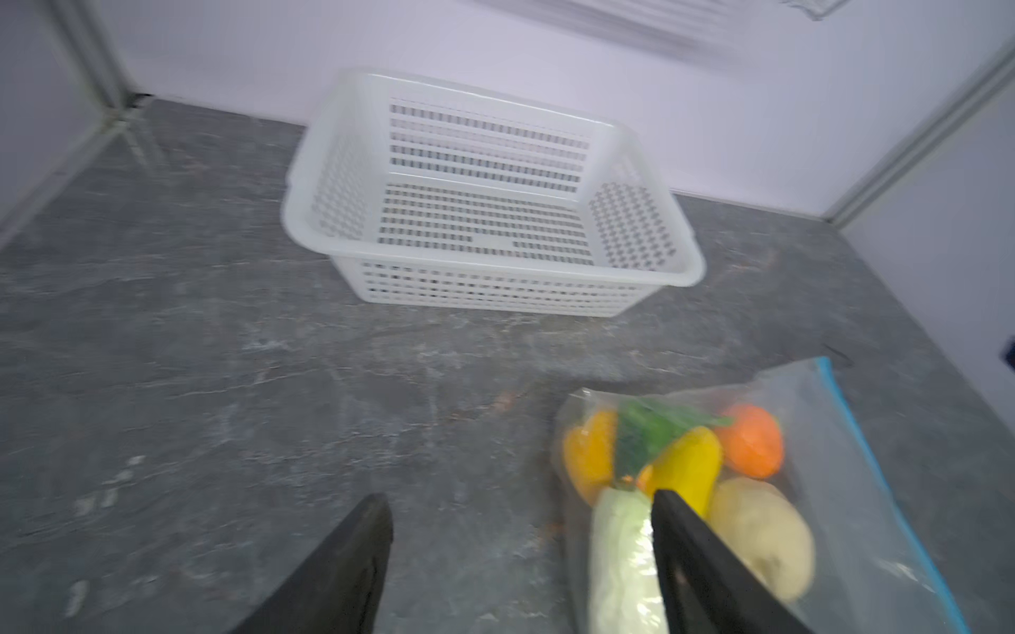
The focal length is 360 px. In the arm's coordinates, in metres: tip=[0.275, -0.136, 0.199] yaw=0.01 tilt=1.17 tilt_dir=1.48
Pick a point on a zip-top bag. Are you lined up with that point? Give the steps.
Zip-top bag: at (857, 521)
Going straight down, the gripper lands at: (442, 585)
Gap right in the picture: about 0.385 m
Gap up in the picture: about 0.048 m
Picture right, in the arm's axes = (cos(yaw), sin(yaw)) = (cos(0.01), sin(0.01)) = (1.000, 0.010)
Picture up, in the arm's axes = (-sin(yaw), cos(yaw)) = (-0.010, 1.000)
Move = gap right * picture right + gap up * picture up = 0.385 * (1.000, 0.010) + 0.048 * (-0.010, 1.000) = (0.385, 0.052) m
Goal = tip + move = (0.275, -0.136) + (0.385, 0.052) = (0.660, -0.084) m
Distance to move = sqrt(0.385^2 + 0.052^2) = 0.388 m
Lined up (within 0.02 m)? 0.388 >= 0.02, so no
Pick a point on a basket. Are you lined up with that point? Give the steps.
Basket: at (495, 291)
Going straight down, the gripper lands at: (442, 585)
Gap right in the picture: about 0.018 m
Gap up in the picture: about 0.196 m
Picture right, in the arm's axes = (cos(yaw), sin(yaw)) = (cos(0.01), sin(0.01)) = (1.000, 0.010)
Picture up, in the arm's axes = (-sin(yaw), cos(yaw)) = (-0.010, 1.000)
Move = gap right * picture right + gap up * picture up = 0.018 * (1.000, 0.010) + 0.196 * (-0.010, 1.000) = (0.016, 0.196) m
Goal = tip + move = (0.275, -0.136) + (0.016, 0.196) = (0.291, 0.060) m
Distance to move = sqrt(0.016^2 + 0.196^2) = 0.197 m
Lined up (within 0.02 m)? 0.197 >= 0.02, so no
